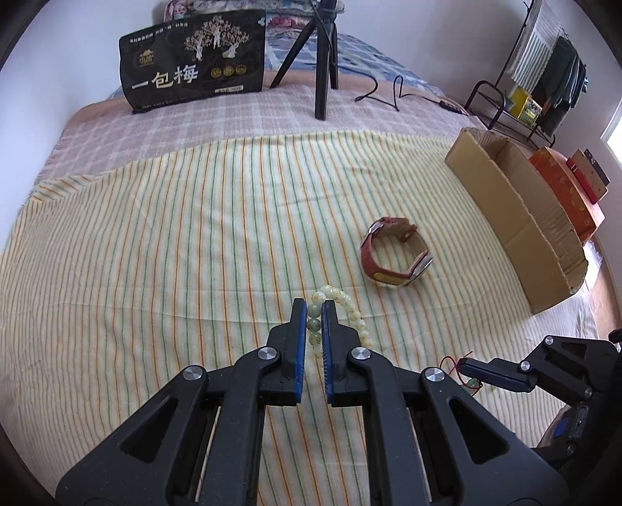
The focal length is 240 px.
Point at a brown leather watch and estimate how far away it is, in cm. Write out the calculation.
Position in the image: (398, 227)
Edge pixels: (375, 221), (409, 283)
Apparent span = sqrt((409 - 375)^2 + (283 - 221)^2) = 71 px
True span: about 5.4 cm
Depth = focal length * true span / apparent span = 240 * 5.4 / 71 = 18.3 cm
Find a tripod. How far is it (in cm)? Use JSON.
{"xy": [327, 69], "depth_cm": 27.0}
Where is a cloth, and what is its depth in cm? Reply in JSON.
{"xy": [145, 269], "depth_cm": 15.1}
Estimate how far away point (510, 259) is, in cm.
21.7
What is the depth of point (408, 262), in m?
0.193
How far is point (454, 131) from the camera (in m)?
0.376
